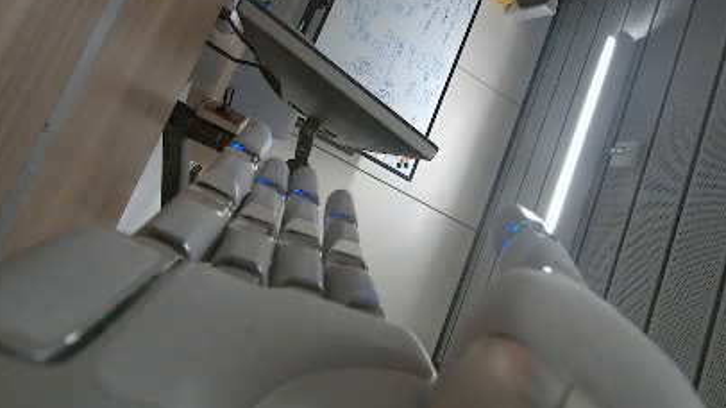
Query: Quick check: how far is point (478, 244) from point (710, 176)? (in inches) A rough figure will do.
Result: 51 in
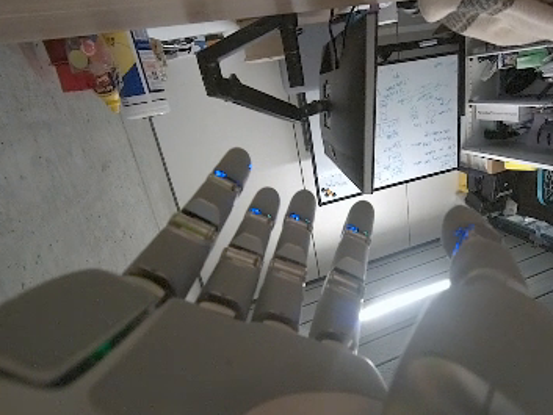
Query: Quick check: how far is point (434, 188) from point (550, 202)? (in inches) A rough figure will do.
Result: 35 in
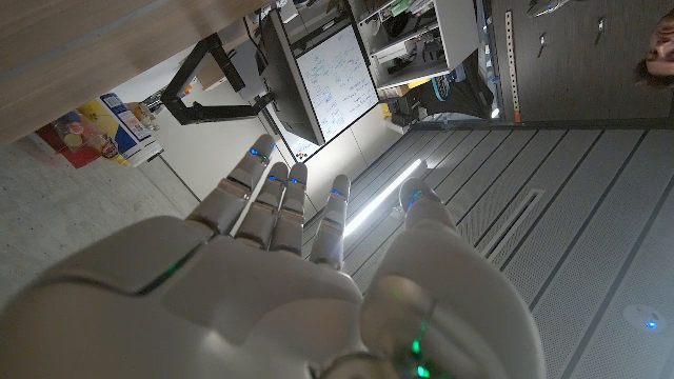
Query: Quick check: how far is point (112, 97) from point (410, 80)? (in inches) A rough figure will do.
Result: 88 in
